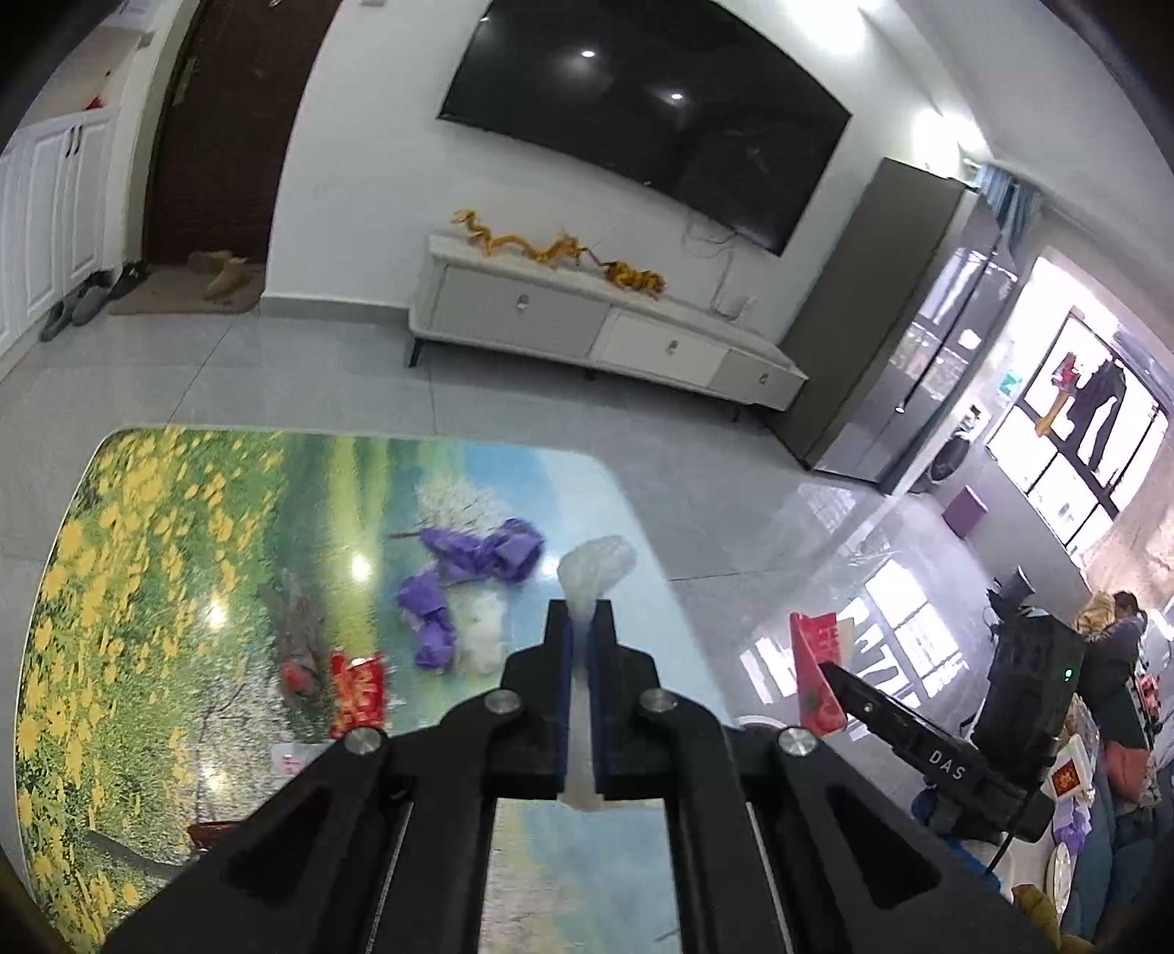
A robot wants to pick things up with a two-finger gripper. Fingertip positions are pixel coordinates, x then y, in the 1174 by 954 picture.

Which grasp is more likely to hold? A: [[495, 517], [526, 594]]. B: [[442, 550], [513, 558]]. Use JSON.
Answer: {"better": "A", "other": "too_narrow"}

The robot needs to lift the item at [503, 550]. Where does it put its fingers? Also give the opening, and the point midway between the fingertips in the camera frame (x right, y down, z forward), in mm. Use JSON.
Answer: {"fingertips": [[469, 526], [488, 585]], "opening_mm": 58, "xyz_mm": [-80, 47, 347]}

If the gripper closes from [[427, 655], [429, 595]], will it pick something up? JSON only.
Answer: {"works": false, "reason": "too_narrow"}

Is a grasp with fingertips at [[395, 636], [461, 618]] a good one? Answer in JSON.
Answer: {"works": true}

